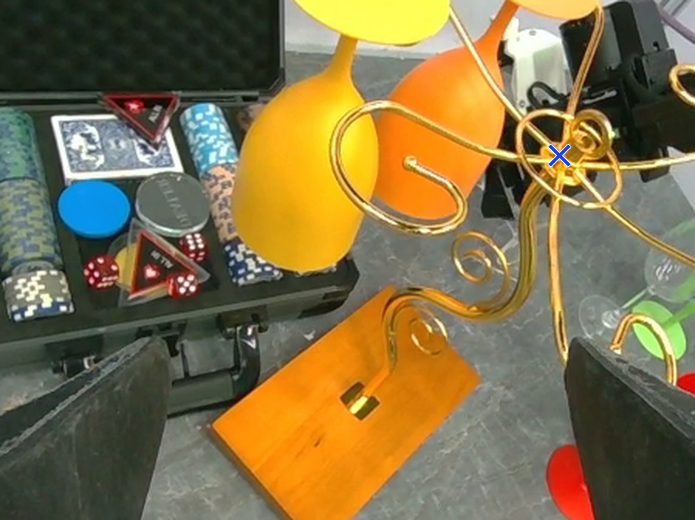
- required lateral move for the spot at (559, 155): right
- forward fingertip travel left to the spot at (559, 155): 15.4 centimeters
